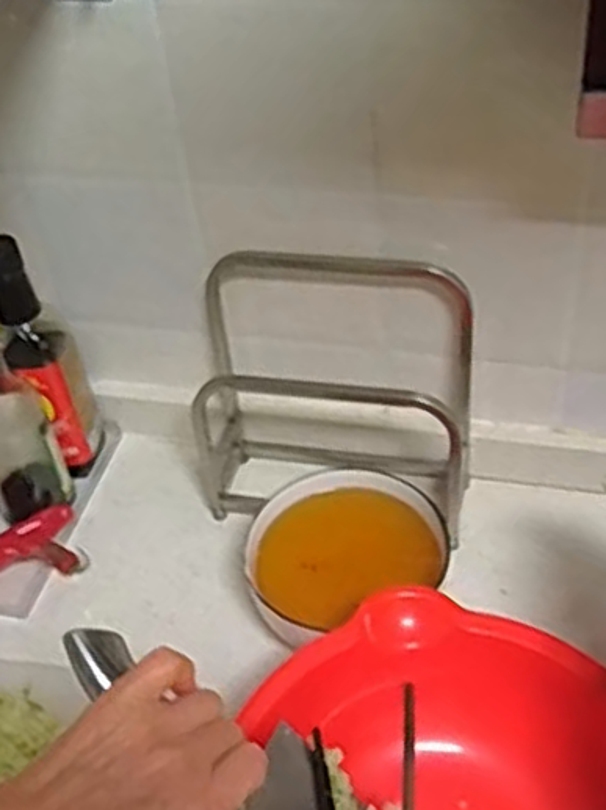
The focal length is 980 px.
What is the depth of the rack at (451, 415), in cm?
81.7
